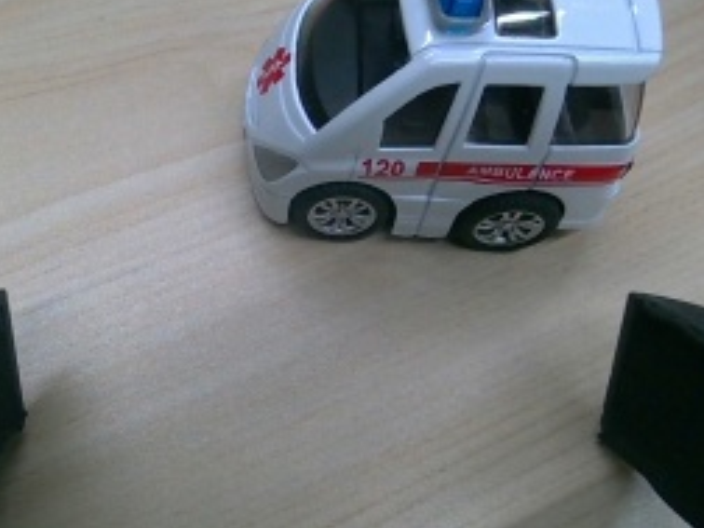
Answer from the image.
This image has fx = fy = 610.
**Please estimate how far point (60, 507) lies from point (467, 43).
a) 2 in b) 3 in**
b

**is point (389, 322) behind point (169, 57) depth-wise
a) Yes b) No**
b

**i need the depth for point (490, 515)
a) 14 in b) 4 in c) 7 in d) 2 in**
b

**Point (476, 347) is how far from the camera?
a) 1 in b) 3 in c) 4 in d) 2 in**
c

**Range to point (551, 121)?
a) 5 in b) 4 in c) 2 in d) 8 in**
b

